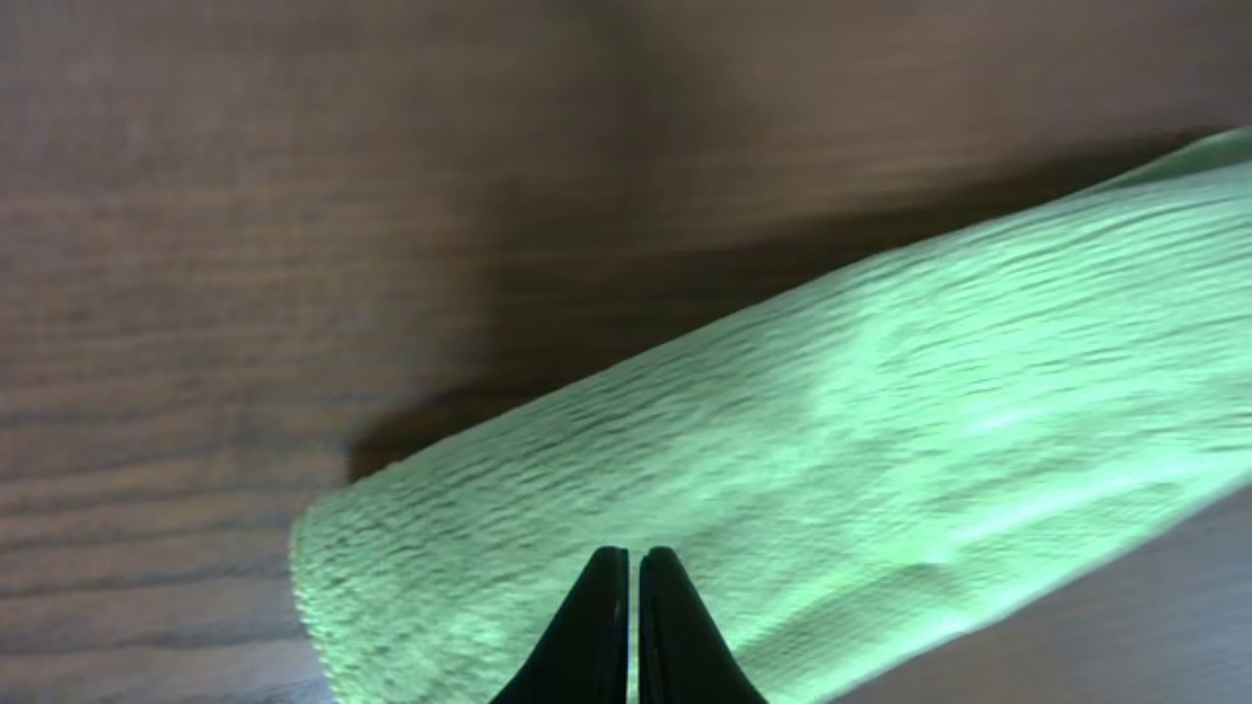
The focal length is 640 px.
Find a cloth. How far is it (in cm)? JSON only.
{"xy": [902, 446], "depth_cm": 17.4}
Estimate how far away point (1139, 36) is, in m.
0.212
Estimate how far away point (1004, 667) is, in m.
0.190
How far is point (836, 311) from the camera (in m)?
0.165
